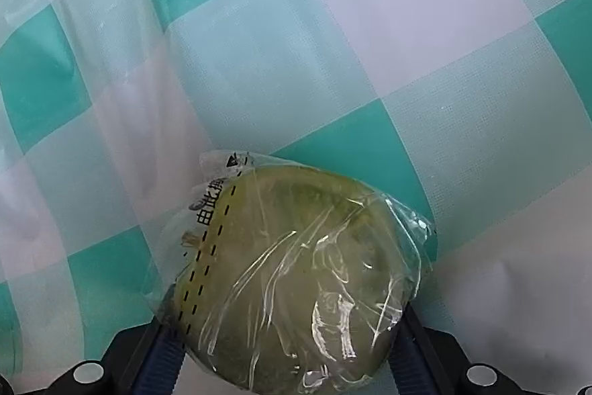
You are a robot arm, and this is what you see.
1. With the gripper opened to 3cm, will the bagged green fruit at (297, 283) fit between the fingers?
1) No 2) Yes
1
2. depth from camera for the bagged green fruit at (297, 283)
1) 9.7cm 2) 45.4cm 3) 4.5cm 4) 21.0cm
1
